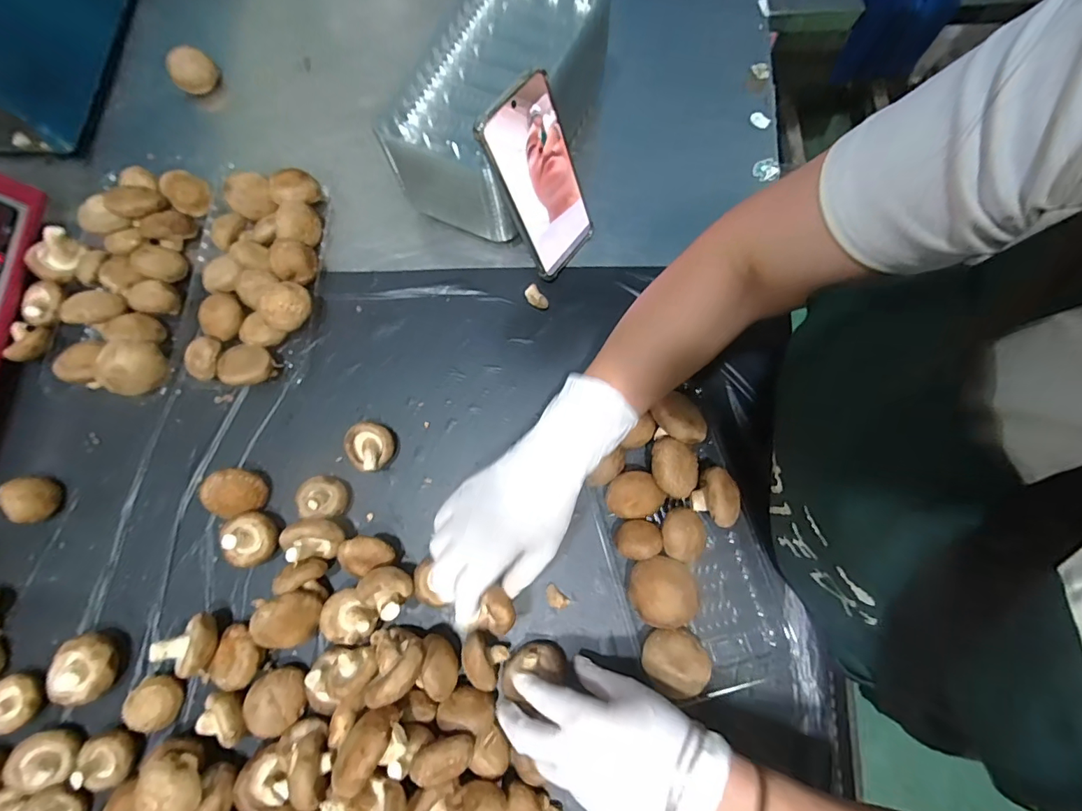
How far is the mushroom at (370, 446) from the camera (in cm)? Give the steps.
Opposite edges: (344, 446), (396, 446)
Actual size ≈ 4.7 cm
Size in the image = 396 - 344 = 52 px
Focal length ≈ 480 px
Depth = focal length · actual size / size in the image = 480 · 4.7 / 52 = 43.4 cm
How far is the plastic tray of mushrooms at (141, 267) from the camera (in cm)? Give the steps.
Opposite edges: (145, 168), (90, 388)
Actual size ≈ 21.9 cm
Size in the image = √((145 - 90)² + (388 - 168)²) = 227 px
Depth = focal length · actual size / size in the image = 480 · 21.9 / 227 = 46.3 cm
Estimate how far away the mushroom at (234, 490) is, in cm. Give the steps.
Opposite edges: (197, 492), (270, 492)
Actual size ≈ 6.3 cm
Size in the image = 270 - 197 = 73 px
Depth = focal length · actual size / size in the image = 480 · 6.3 / 73 = 41.4 cm
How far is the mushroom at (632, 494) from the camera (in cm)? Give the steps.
Opposite edges: (605, 495), (666, 495)
Actual size ≈ 5.1 cm
Size in the image = 666 - 605 = 61 px
Depth = focal length · actual size / size in the image = 480 · 5.1 / 61 = 40.1 cm
